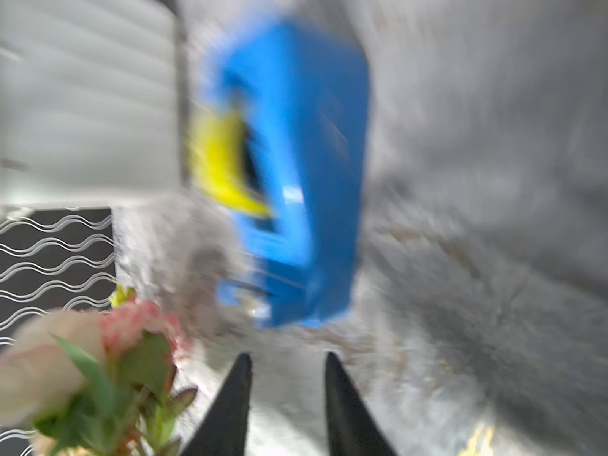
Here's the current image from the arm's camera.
**Tell me how far into the scene the point at (6, 281) sits, measured from the camera. Answer in a sentence.**
That's 44.9 centimeters.

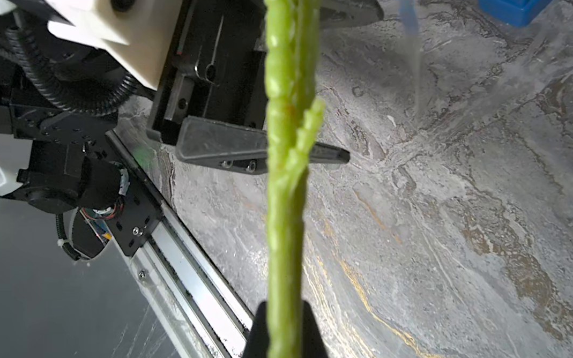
**Tell me how far into the scene the point at (83, 23) sits, measured from the camera. Answer in a sentence.**
That's 13.6 centimeters.

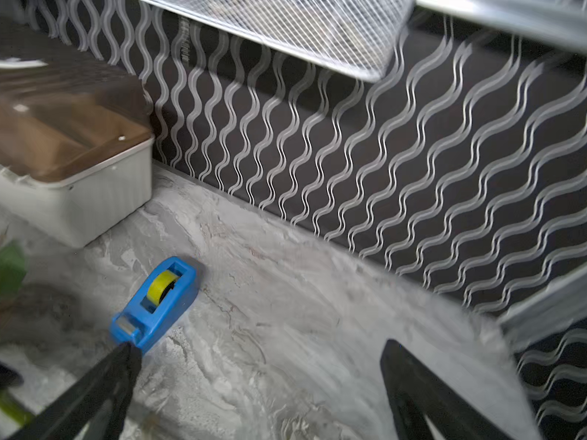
**Tell me how far into the scene the point at (390, 143) sits, measured from the camera. Answer in a sentence.**
That's 45.7 centimeters.

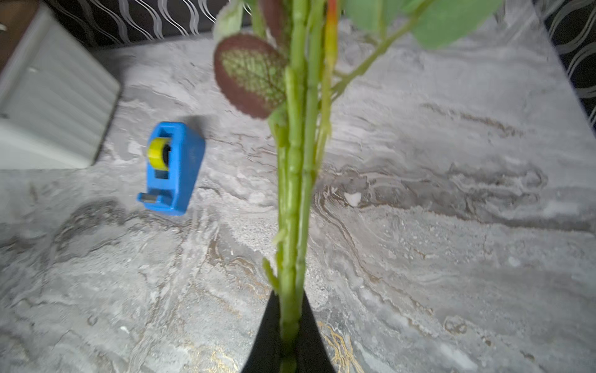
**Tell me how far into the scene the point at (465, 76) sits, measured from the camera. Answer in a sentence.**
That's 30.8 centimeters.

